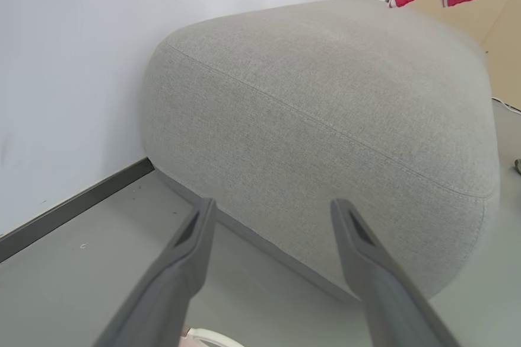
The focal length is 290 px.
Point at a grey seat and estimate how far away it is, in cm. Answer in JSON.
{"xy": [317, 104], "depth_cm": 35.9}
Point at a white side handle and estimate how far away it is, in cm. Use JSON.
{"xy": [201, 335], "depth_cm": 29.7}
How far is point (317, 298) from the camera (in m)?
0.536
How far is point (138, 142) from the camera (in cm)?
58.9
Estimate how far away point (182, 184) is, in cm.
50.9
